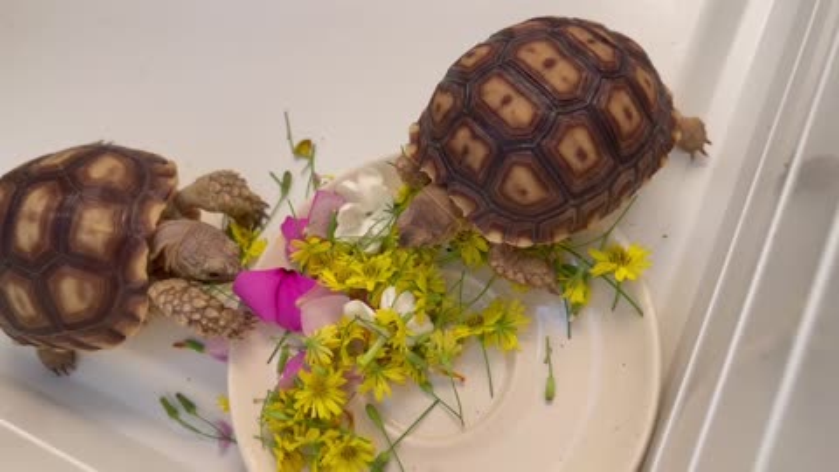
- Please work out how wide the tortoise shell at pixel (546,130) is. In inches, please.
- approx. 3.0 inches
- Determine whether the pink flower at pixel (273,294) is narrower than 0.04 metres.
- yep
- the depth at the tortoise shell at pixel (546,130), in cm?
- approx. 43.0 centimetres
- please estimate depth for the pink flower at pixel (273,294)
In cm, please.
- approx. 45.0 centimetres
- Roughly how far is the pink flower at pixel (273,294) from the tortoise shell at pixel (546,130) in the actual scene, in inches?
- approx. 4.6 inches
